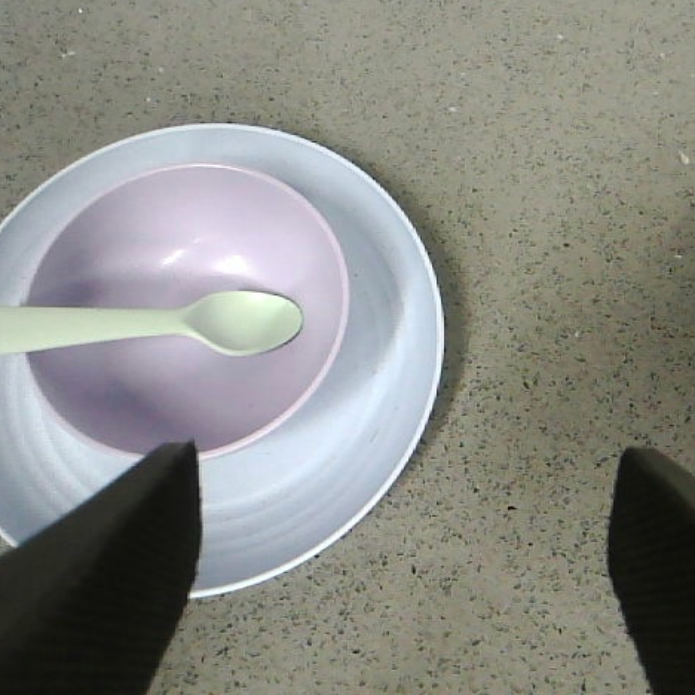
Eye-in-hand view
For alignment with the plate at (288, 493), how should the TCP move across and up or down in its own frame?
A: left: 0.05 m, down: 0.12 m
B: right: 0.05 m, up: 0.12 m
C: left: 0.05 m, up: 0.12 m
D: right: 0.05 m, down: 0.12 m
A
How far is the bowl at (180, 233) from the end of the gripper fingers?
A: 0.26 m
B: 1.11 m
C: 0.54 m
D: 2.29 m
A
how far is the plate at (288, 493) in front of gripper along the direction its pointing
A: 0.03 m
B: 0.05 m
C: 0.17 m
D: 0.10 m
C
